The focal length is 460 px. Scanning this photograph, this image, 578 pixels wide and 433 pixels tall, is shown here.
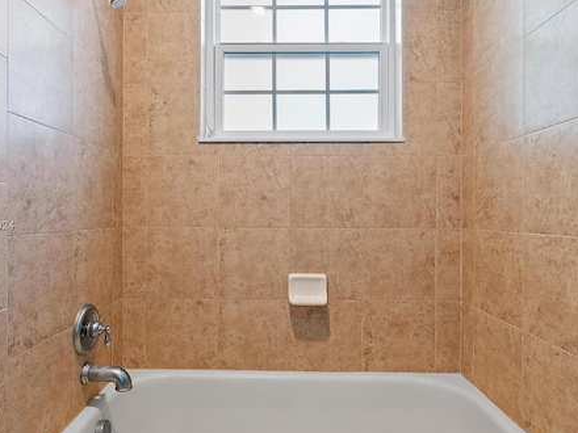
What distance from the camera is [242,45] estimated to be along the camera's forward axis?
215 cm

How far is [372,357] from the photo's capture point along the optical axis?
2.04 m

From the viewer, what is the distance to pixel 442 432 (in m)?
1.89

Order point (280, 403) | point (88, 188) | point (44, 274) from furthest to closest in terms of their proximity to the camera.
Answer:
point (280, 403), point (88, 188), point (44, 274)

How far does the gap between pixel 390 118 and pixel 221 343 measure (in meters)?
1.26

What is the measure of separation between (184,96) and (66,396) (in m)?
1.28

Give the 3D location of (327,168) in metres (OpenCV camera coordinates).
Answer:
(0.17, -0.21, 2.03)

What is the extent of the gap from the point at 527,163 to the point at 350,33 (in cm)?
105

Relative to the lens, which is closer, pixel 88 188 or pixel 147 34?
pixel 88 188

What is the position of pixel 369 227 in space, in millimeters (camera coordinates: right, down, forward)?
(350, 50, 2037)

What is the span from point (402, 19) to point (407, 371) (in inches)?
60.8

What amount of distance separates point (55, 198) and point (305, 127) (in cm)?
116

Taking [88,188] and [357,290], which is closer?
[88,188]

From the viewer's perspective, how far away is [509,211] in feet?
5.37

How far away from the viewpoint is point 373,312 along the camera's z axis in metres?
2.04

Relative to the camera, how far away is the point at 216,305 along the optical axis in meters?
2.02

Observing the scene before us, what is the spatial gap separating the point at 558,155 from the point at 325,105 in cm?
107

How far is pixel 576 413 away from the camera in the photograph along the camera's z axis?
1.24 m

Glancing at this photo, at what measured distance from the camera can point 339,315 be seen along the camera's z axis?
203 centimetres

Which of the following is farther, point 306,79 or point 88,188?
point 306,79

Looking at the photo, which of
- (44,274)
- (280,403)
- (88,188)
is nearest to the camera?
(44,274)

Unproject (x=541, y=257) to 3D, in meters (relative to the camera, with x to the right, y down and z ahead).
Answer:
(0.76, 0.13, 1.43)

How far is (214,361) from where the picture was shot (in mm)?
2025
